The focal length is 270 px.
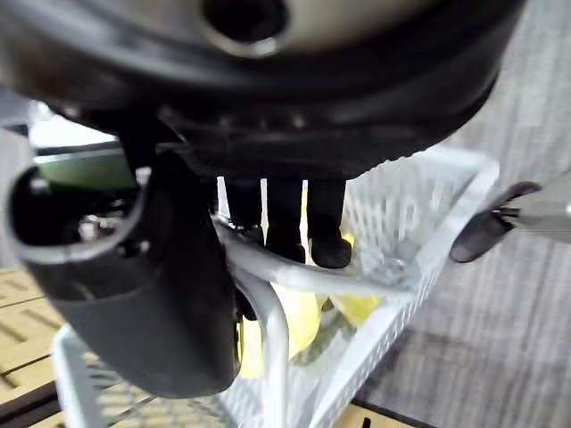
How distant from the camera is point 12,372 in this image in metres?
0.490

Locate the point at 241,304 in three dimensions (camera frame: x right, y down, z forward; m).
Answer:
(-0.021, 0.038, 0.117)

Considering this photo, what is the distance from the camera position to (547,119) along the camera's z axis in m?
0.524

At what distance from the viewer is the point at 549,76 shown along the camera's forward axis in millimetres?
517

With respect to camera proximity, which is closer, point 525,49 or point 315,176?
point 315,176

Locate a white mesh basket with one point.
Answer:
[419,215]

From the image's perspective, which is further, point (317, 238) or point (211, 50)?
point (317, 238)

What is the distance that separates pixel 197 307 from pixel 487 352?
709 mm

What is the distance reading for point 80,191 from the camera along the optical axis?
0.050m

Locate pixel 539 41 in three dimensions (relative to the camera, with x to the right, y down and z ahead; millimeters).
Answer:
(499, -354, 519)

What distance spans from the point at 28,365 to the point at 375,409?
0.713 metres

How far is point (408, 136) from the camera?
60 mm

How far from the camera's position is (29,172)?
0.165 ft

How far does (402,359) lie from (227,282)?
66.5 centimetres

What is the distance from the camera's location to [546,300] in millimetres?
528

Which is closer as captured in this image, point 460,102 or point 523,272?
point 460,102

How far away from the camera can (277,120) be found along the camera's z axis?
5.1 centimetres
